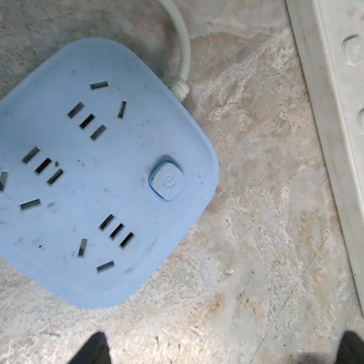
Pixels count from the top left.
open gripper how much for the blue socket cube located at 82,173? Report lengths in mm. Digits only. 98
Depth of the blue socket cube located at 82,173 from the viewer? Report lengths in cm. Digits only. 15.4
